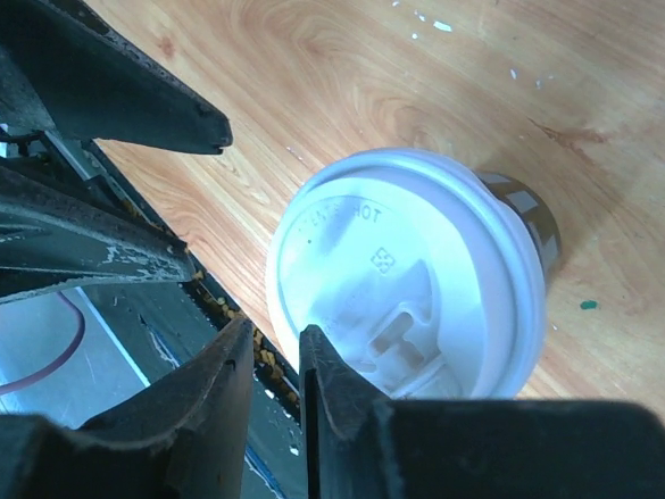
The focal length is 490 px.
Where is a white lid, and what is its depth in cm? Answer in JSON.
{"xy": [404, 267], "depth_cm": 13.1}
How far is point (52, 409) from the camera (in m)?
0.629
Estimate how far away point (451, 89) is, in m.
0.213
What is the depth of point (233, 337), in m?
0.124
